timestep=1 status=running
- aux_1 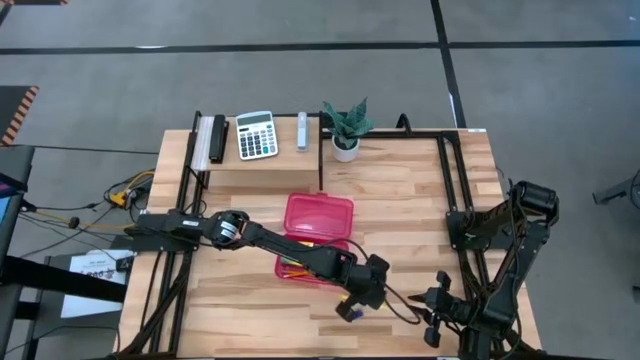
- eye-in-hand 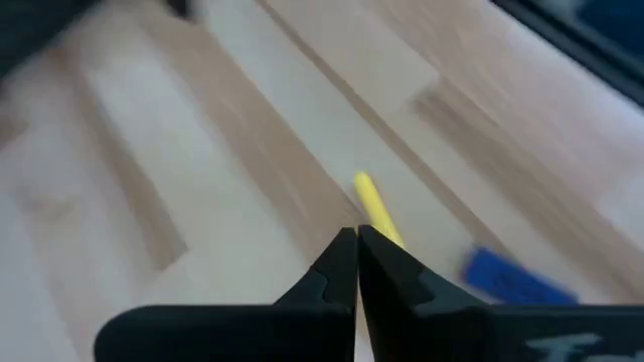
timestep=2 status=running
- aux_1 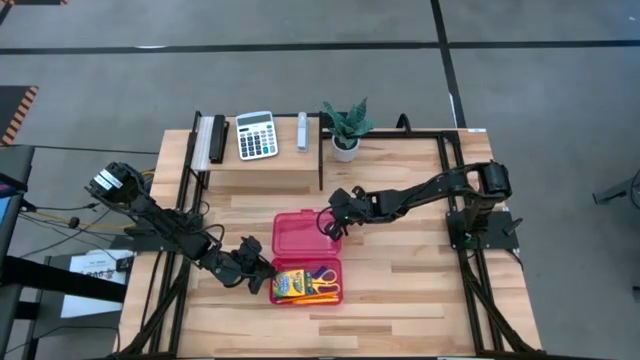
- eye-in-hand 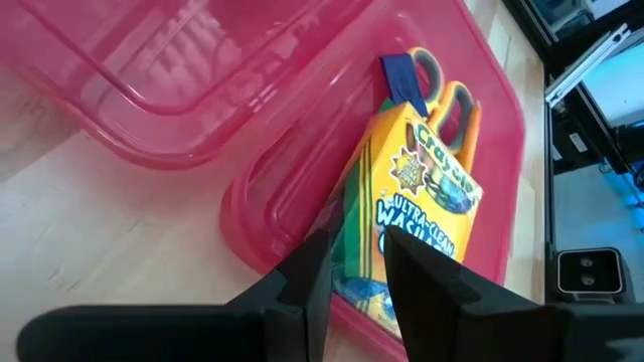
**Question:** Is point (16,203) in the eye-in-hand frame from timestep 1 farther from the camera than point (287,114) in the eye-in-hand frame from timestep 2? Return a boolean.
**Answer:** True

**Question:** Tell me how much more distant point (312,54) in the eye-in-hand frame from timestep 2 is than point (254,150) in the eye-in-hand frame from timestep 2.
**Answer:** 0.044 m

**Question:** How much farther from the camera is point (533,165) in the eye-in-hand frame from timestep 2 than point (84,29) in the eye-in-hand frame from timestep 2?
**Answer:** 0.248 m

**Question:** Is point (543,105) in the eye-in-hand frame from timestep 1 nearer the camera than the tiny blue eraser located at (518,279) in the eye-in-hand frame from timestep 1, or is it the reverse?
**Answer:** The tiny blue eraser located at (518,279) in the eye-in-hand frame from timestep 1

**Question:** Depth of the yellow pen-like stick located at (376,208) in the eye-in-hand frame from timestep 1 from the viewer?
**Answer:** 0.166 m

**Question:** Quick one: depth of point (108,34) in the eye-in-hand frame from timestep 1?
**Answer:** 0.246 m

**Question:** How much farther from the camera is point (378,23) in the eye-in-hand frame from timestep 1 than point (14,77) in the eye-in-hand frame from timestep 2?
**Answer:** 0.094 m

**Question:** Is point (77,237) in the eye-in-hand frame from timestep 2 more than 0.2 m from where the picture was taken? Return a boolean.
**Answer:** False

